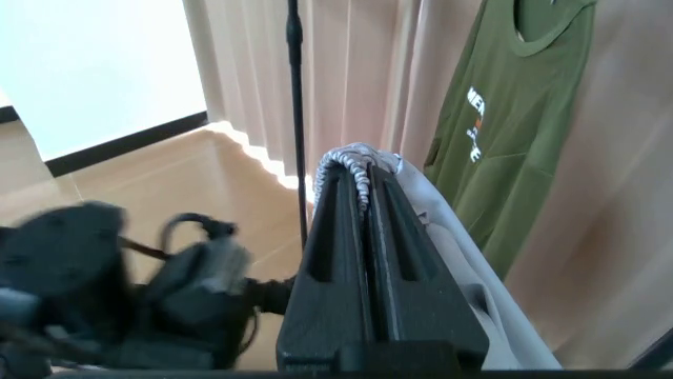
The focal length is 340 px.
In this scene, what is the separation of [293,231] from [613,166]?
944 millimetres

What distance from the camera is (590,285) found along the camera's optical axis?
2.216 feet

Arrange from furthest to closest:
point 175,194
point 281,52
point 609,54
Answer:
point 175,194 → point 281,52 → point 609,54

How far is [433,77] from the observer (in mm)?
670

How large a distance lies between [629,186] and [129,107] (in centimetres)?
189.3

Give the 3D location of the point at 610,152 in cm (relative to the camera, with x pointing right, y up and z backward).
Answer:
(44.3, 6.0, -54.0)

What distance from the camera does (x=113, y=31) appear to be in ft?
4.703

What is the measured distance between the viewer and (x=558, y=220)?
2.136 ft

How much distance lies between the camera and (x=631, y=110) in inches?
19.59

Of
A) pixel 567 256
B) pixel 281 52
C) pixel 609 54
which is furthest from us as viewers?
pixel 281 52

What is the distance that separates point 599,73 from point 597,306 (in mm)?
473

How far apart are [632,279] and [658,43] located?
410 mm

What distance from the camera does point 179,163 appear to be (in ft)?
5.213

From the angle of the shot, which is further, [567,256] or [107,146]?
[107,146]

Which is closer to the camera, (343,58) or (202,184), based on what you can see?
(343,58)

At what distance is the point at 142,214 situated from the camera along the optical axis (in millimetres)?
1357

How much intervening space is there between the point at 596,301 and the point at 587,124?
0.379m

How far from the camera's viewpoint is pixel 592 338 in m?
0.725

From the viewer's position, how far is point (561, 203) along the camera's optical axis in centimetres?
63.3

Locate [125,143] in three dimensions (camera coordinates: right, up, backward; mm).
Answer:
(-1051, 230, -1707)

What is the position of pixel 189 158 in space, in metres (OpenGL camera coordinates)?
(-0.686, 0.147, -1.619)

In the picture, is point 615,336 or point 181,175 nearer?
point 615,336

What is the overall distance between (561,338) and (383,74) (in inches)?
28.84
